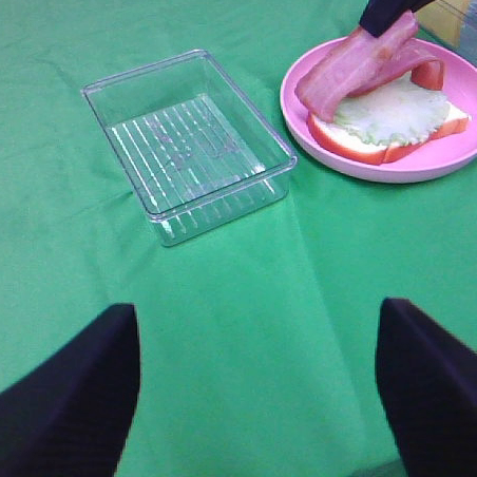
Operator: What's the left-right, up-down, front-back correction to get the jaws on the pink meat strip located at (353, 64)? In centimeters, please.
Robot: Right by 9.3 centimetres; up by 2.0 centimetres; forward by 37.9 centimetres
